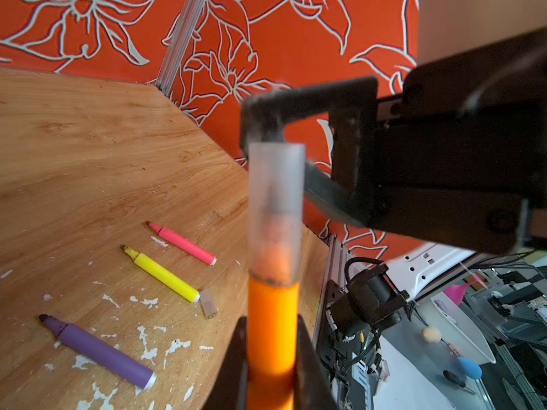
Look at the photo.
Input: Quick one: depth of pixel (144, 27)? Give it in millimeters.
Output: roughly 581 millimeters
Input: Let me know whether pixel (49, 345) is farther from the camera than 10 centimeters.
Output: yes
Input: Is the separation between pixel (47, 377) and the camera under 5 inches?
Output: no
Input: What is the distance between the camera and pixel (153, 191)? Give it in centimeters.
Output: roughly 41.0 centimeters
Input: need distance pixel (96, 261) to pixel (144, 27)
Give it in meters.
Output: roughly 0.600 meters
